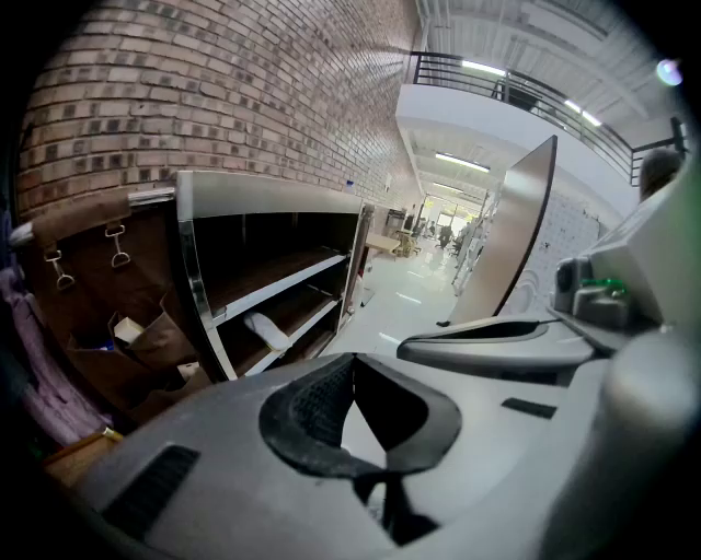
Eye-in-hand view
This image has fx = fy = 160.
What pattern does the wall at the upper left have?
Rows of bricks in mixed light and dark tones

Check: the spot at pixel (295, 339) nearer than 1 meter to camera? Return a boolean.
True

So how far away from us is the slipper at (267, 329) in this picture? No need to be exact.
About 0.66 meters.

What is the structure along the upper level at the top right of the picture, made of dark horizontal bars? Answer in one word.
Railing

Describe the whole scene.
A wide-angle view shows a large indoor space with a glossy white floor, a patterned wall on the left and an upper level on the right. An open shelf unit with a white item on it stands near the wall, beside dark brown hanging fabric with pockets. Grey and black gripper parts fill the foreground, and a lit area with furniture can be seen in the distance.

